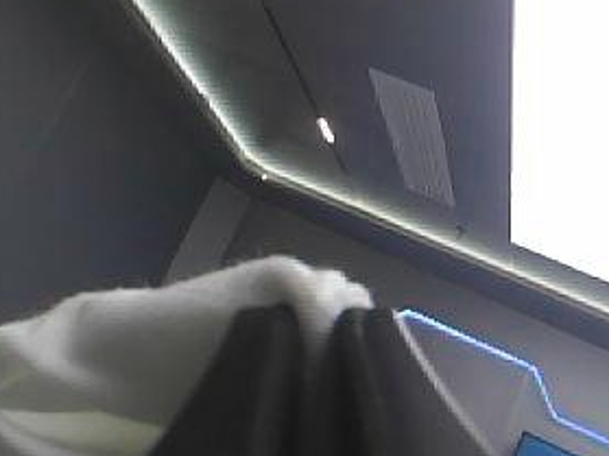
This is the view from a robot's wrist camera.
**How far off is the spot at [234, 356] from whoever took this picture?**
around 10.5 centimetres

**How far off is the spot at [206, 243] from whoever took this picture?**
around 639.3 centimetres

**How far off is the spot at [380, 273] from whoever took this picture?**
around 591.5 centimetres

**How far off is the spot at [193, 454] from whoever took this picture?**
around 8.9 centimetres

**How far off is the spot at [158, 265] from whoever took this picture?**
around 604.5 centimetres

**How far off is the spot at [452, 430] from whoever took this picture?**
around 9.3 centimetres

**Depth estimate for the spot at [280, 300], please.**
around 12.1 centimetres

**Tell me how far it is between the spot at [380, 273] and the spot at [158, 265].**
around 123.4 centimetres

